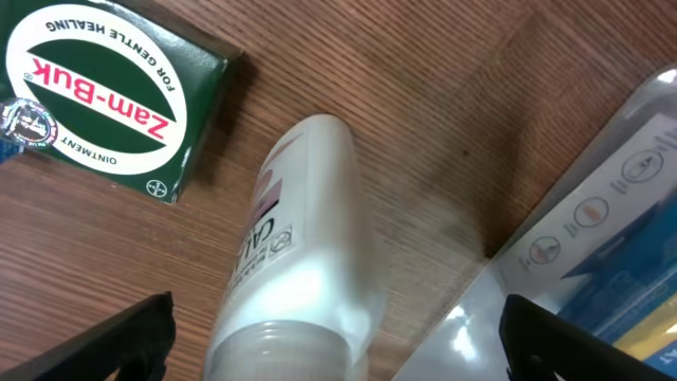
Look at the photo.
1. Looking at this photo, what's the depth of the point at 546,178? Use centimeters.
17.1cm
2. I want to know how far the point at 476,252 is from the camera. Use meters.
0.194m
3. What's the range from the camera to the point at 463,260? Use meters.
0.196m
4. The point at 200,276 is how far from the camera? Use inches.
7.5in
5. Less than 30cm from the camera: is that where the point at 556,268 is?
Yep
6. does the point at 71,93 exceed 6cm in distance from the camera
Yep
